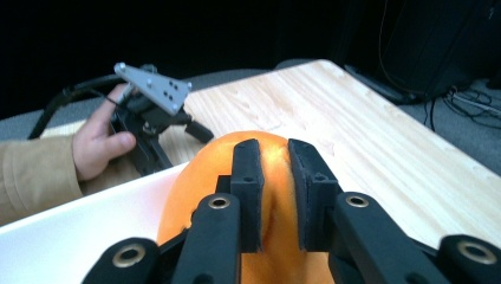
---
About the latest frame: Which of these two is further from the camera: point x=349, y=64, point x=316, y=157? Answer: point x=349, y=64
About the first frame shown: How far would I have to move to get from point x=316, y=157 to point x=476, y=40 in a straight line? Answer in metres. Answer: 1.72 m
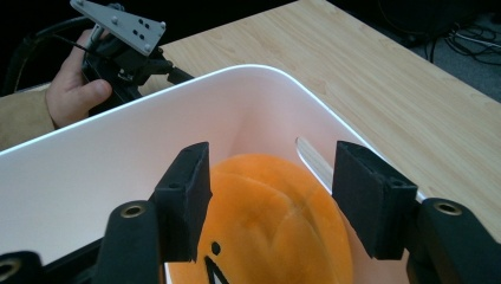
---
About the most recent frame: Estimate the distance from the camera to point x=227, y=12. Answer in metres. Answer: 1.49 m
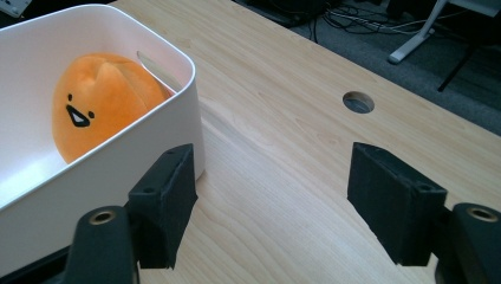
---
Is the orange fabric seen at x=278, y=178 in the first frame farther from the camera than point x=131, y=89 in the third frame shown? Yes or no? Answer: no
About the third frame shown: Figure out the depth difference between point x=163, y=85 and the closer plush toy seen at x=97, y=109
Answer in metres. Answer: 0.05 m
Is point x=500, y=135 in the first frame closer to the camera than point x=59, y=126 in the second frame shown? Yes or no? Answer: no
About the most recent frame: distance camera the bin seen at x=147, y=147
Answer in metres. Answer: 0.20 m
